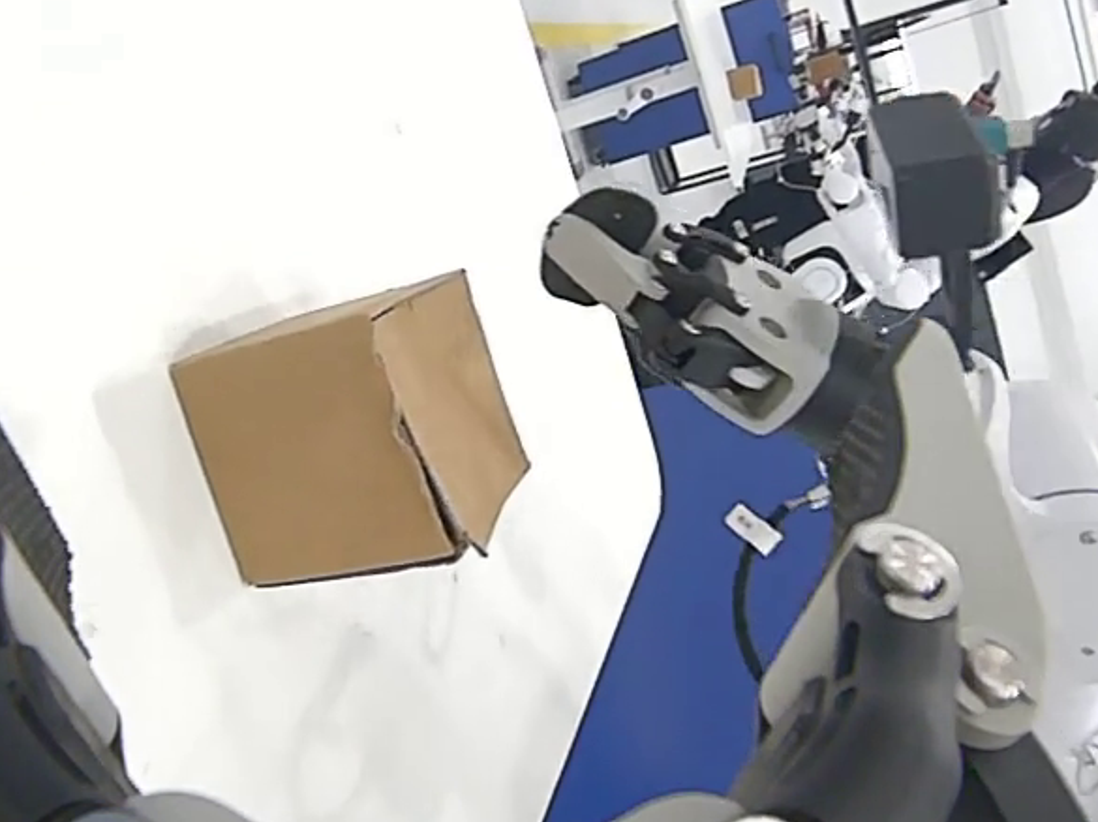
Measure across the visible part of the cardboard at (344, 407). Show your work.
Physical size ≈ 8.1 cm
Endpoints: (313, 312), (398, 567)
Size in pixels = sqrt((398 - 313)^2 + (567 - 312)^2) = 269 px
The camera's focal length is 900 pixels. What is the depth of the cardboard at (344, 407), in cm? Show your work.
Depth = focal length * physical size / size in pixels = 900 * 8.1 / 269 = 27.1 cm
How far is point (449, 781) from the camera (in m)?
0.40
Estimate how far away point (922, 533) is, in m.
0.09
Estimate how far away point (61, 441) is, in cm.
25.7
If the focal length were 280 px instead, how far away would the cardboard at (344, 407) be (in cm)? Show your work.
Depth = focal length * physical size / size in pixels = 280 * 8.1 / 269 = 8.4 cm
